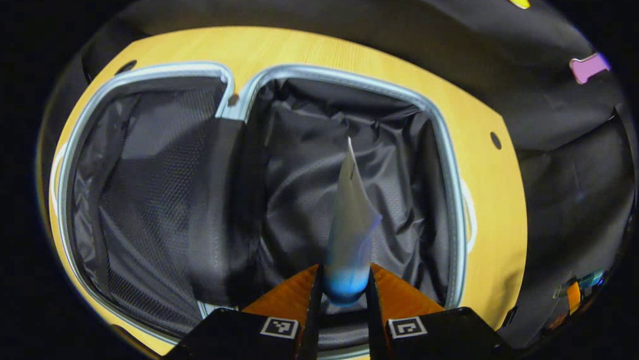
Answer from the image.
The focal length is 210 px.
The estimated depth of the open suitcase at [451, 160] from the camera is 17.1 cm.
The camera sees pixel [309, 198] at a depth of 20.0 cm.
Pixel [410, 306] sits 7.4 cm from the camera.
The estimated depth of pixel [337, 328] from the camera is 13.8 cm.
